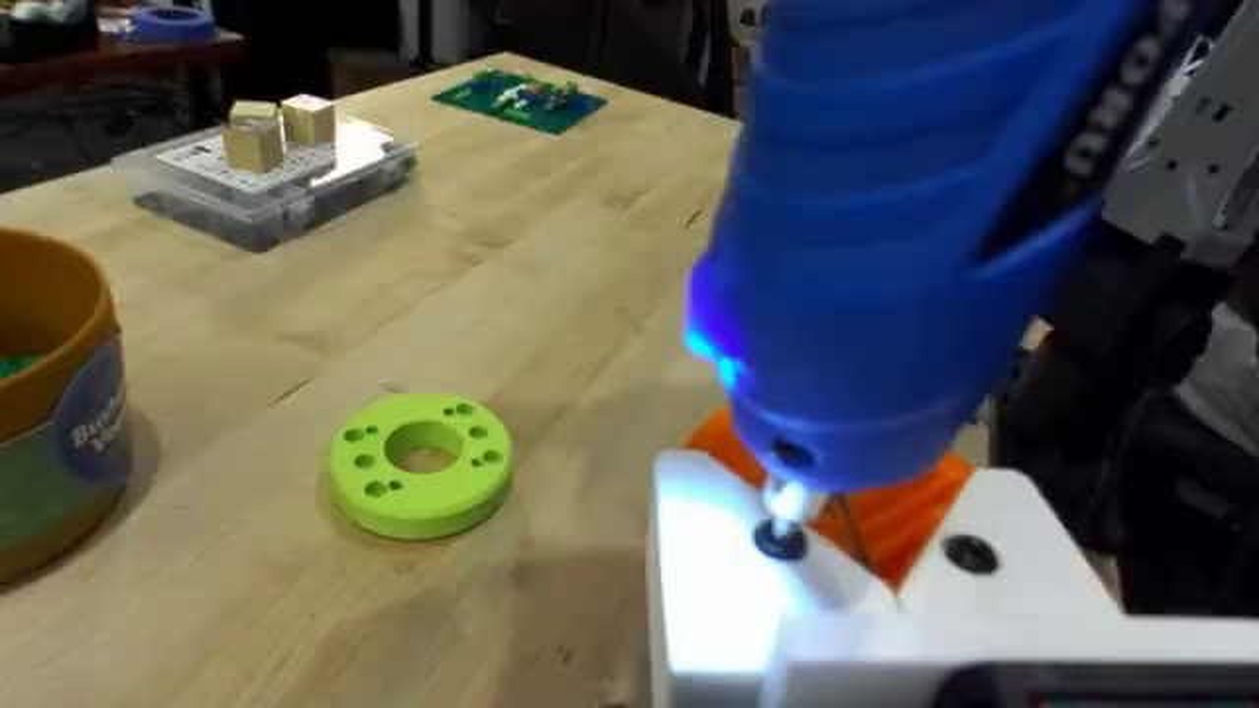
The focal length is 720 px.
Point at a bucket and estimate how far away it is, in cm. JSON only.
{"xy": [42, 437], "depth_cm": 26.5}
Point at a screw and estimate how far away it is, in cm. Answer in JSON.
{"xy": [781, 545], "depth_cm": 10.3}
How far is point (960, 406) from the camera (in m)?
0.114
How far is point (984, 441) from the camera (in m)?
0.454
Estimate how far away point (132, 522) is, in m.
0.315
